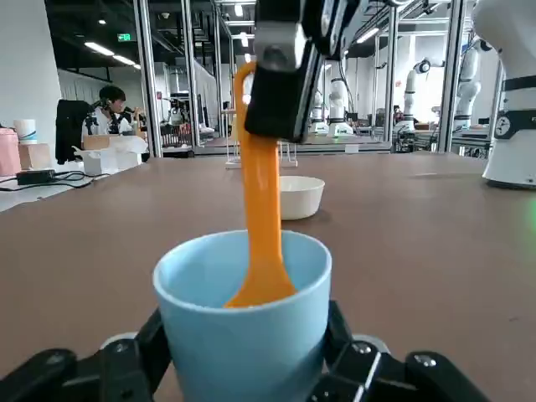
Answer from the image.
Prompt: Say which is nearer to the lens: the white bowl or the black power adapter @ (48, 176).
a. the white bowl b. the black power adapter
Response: a

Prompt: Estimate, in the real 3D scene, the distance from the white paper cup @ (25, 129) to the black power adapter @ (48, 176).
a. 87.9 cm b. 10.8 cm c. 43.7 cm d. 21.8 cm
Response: c

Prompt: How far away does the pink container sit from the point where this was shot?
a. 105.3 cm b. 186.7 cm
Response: a

